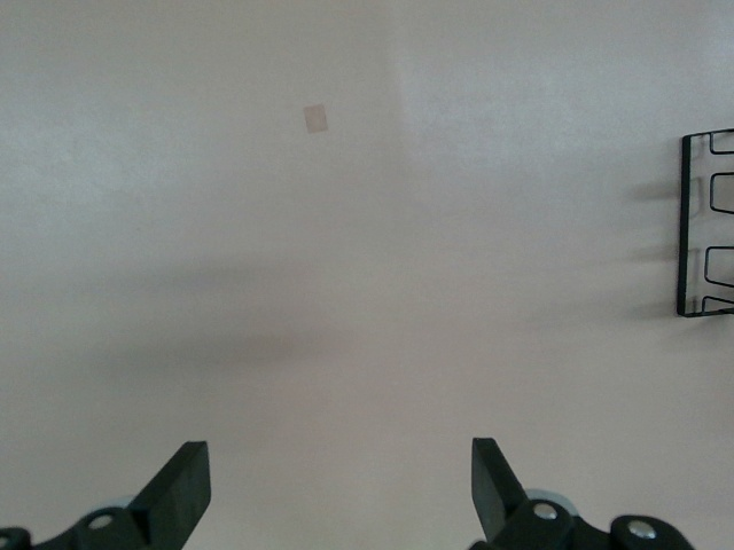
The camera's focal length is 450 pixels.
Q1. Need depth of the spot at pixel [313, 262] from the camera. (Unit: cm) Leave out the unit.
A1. 54.5

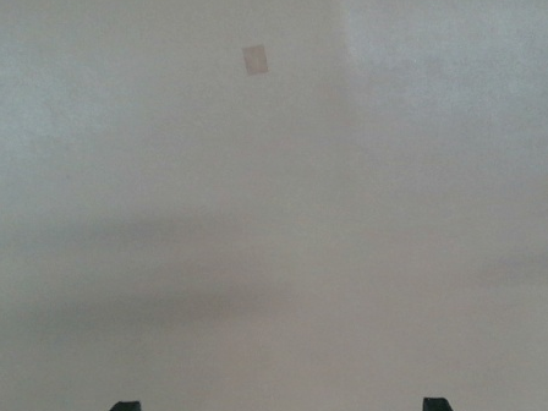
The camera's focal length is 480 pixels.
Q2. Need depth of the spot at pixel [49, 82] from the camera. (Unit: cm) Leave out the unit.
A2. 54.7

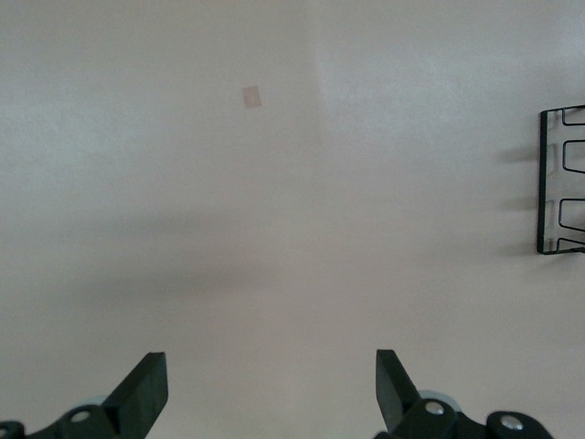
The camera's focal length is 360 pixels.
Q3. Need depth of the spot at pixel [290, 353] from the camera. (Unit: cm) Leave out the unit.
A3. 59.9

